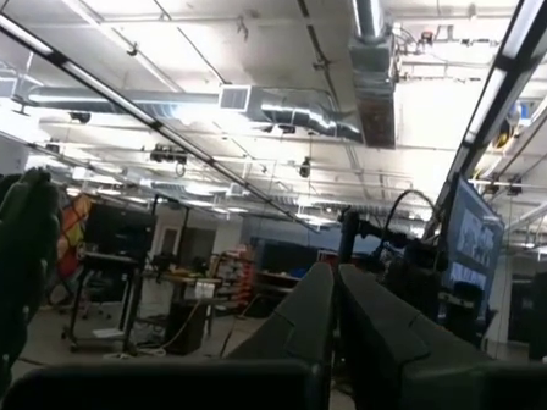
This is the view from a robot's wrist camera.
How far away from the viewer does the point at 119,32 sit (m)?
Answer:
about 3.09 m
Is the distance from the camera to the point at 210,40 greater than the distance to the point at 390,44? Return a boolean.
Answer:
true
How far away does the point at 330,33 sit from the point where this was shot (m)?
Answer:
about 2.68 m
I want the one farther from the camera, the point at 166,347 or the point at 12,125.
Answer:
the point at 12,125
